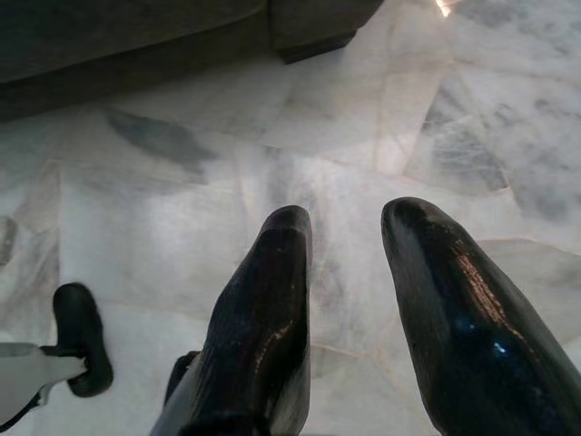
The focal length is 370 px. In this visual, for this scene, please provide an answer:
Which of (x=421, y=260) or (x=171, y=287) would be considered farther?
(x=171, y=287)

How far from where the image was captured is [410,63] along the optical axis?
2.283ft

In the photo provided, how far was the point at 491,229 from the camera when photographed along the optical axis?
679mm

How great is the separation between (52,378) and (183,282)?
24.4 cm

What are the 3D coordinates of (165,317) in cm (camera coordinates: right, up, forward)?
(-22.1, -18.5, 64.8)

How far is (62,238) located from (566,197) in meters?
0.924

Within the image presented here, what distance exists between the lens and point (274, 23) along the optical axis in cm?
58.9

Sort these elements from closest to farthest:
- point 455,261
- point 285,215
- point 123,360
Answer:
point 455,261 < point 285,215 < point 123,360

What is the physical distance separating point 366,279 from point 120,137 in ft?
1.696

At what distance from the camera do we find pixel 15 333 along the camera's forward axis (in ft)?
2.107

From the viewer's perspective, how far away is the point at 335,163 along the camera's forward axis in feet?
2.229

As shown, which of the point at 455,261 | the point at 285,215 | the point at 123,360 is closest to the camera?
the point at 455,261

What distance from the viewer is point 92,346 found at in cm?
62.4

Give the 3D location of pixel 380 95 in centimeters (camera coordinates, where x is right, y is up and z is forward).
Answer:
(16.8, 21.8, 69.0)

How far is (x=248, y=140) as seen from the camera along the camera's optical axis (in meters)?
0.679

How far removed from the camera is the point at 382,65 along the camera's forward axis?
0.693 metres

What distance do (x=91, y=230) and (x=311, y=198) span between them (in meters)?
0.400

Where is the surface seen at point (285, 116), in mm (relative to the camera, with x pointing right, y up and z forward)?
(-10, 176, 682)

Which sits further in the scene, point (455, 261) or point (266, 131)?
point (266, 131)

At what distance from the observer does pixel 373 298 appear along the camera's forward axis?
0.656 meters

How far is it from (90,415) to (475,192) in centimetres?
79.1

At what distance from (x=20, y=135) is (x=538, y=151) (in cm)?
96.4
